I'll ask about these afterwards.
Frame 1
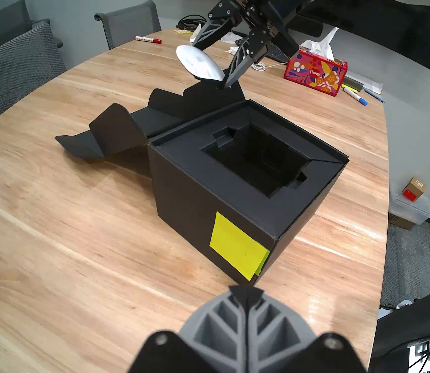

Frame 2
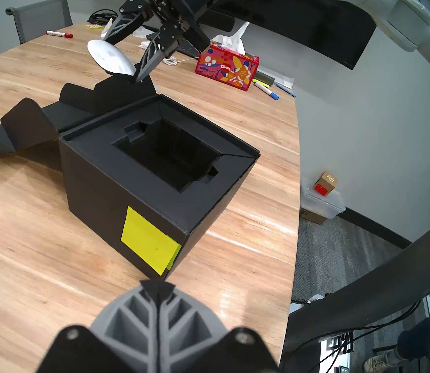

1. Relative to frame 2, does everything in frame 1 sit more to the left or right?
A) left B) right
B
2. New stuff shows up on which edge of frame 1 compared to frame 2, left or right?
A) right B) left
B
